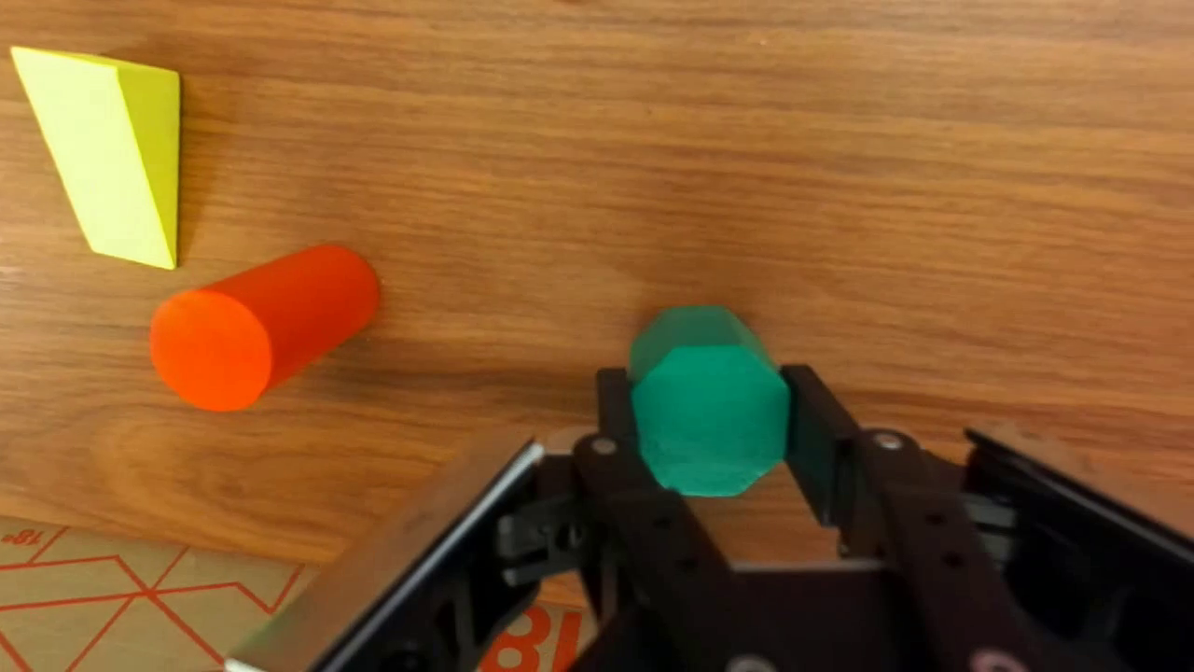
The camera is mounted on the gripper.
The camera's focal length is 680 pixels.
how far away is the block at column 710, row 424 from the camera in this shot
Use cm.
16 centimeters
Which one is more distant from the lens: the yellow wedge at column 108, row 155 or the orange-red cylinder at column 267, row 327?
the yellow wedge
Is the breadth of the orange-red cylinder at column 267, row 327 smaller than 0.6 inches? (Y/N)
N
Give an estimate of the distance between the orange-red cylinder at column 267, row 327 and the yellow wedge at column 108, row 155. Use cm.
9 centimeters
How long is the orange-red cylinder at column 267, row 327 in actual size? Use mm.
70 millimeters
